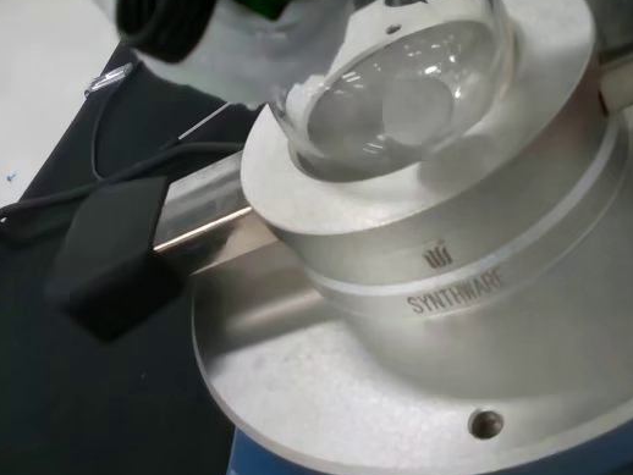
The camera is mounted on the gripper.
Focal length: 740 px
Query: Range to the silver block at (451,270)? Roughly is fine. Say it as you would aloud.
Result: fourteen centimetres
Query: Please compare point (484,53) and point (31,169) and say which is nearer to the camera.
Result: point (484,53)
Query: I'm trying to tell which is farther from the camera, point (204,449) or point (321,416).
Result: point (204,449)
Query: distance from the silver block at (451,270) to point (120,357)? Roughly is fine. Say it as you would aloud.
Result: twenty-five centimetres
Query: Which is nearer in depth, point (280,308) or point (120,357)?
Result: point (280,308)
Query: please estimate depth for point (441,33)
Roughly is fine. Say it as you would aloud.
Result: thirteen centimetres
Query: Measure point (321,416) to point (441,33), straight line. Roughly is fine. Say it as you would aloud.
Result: seven centimetres
